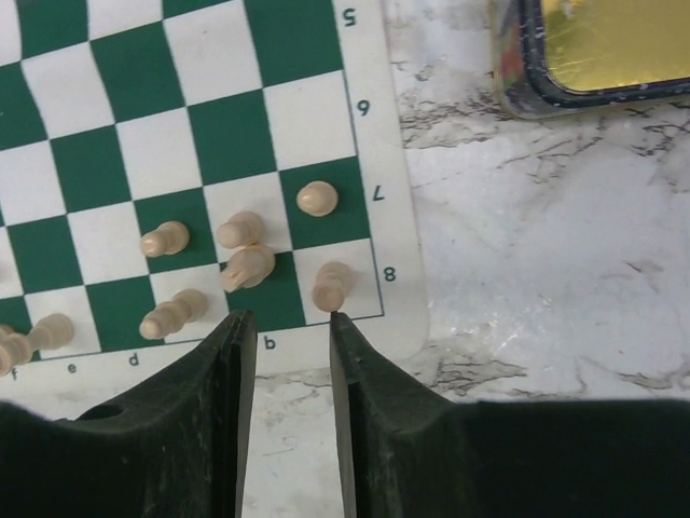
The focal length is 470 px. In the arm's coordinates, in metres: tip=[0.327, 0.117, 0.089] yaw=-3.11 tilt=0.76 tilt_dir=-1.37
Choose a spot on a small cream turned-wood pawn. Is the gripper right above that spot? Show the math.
Small cream turned-wood pawn: pixel (182, 310)
Going straight down, the gripper lands at: (314, 293)
Error right in the picture ≈ -0.061 m
Error up in the picture ≈ -0.010 m
Picture right, in the arm's axes = (cos(yaw), sin(yaw)) = (cos(-3.11), sin(-3.11)) = (-1.000, -0.032)
Picture up, in the arm's axes = (-sin(yaw), cos(yaw)) = (0.032, -1.000)
Move = error right × picture right + error up × picture up = -0.061 × (-1.000, -0.032) + (-0.010) × (0.032, -1.000) = (0.061, 0.012) m
Goal = tip + move = (0.327, 0.117) + (0.061, 0.012) = (0.388, 0.129) m
Length of the move = √(0.061² + 0.012²) = 0.062 m
Lined up (within 0.02 m)? 0.062 ≥ 0.02, so no
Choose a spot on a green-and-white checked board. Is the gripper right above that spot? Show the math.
Green-and-white checked board: pixel (65, 123)
Going straight down, the gripper lands at: (314, 293)
Error right in the picture ≈ -0.125 m
Error up in the picture ≈ 0.077 m
Picture right, in the arm's axes = (cos(yaw), sin(yaw)) = (cos(-3.11), sin(-3.11)) = (-1.000, -0.032)
Picture up, in the arm's axes = (-sin(yaw), cos(yaw)) = (0.032, -1.000)
Move = error right × picture right + error up × picture up = -0.125 × (-1.000, -0.032) + 0.077 × (0.032, -1.000) = (0.127, -0.073) m
Goal = tip + move = (0.327, 0.117) + (0.127, -0.073) = (0.454, 0.044) m
Length of the move = √(0.127² + (-0.073)²) = 0.146 m
Lined up (within 0.02 m)? 0.146 ≥ 0.02, so no
